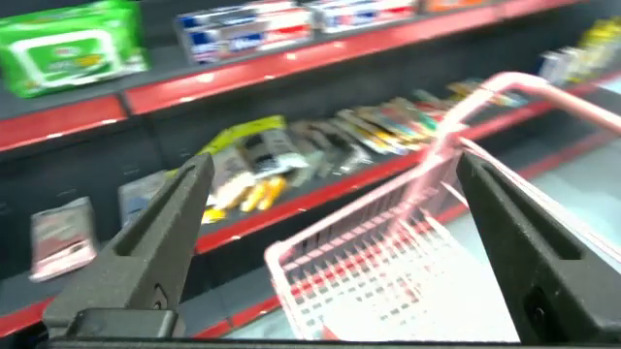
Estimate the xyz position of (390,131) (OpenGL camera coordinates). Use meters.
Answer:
(0.282, 0.152, -1.046)

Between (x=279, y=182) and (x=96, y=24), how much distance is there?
0.51 meters

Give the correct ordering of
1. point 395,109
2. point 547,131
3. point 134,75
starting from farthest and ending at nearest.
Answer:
1. point 547,131
2. point 395,109
3. point 134,75

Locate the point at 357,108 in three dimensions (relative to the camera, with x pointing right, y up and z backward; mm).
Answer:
(193, 253, -1162)

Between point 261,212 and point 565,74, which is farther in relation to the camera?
point 565,74

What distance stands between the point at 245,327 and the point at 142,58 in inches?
36.86

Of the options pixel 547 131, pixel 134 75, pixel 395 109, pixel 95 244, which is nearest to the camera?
pixel 134 75

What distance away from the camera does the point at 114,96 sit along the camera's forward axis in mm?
525

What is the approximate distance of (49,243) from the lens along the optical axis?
788 millimetres

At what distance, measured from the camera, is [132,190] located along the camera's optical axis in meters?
0.90

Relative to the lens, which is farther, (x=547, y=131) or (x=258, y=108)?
(x=547, y=131)

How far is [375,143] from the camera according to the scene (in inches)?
39.97

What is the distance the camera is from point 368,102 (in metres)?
1.19

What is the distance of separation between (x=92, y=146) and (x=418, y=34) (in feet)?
2.80

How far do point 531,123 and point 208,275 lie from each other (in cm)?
165.1

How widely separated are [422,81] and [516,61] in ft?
1.81

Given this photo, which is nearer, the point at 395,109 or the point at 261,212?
the point at 261,212

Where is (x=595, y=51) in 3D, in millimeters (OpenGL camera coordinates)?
(1098, 478, -1192)

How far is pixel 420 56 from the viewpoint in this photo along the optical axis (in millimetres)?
1145

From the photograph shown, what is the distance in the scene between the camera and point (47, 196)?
86.7 cm

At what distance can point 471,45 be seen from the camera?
122.3 centimetres

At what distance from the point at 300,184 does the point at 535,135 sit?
1309 millimetres

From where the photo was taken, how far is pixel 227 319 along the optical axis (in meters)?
1.07
